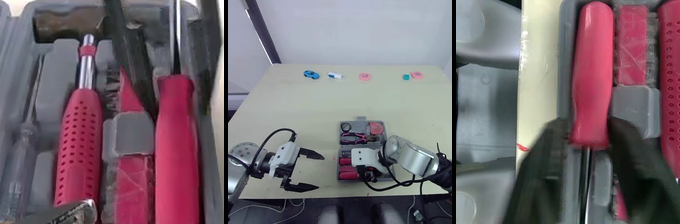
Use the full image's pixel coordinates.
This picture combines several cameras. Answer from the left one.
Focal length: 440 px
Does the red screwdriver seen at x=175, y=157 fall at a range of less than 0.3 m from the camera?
yes
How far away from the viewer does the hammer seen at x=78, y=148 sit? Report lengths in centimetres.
22.8 cm
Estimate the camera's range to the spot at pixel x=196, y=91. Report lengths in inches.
9.1 in
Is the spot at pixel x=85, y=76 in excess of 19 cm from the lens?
yes
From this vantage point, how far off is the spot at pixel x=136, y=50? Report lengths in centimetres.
22.2 cm
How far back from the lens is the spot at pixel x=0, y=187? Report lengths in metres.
0.221 m
